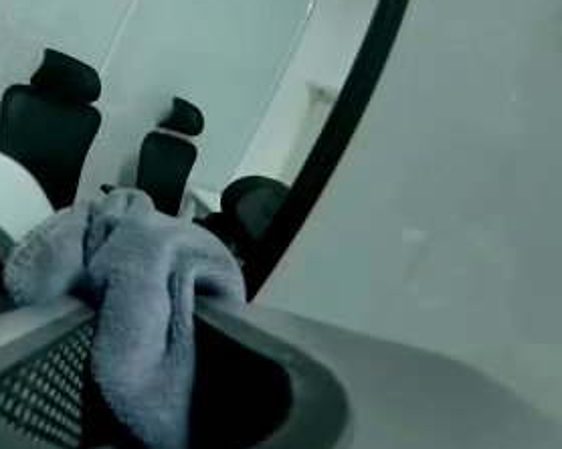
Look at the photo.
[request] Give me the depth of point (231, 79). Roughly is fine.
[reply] About 162 cm.
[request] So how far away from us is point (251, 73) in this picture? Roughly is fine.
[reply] About 171 cm.
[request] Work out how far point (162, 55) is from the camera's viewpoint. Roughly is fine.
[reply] About 123 cm.
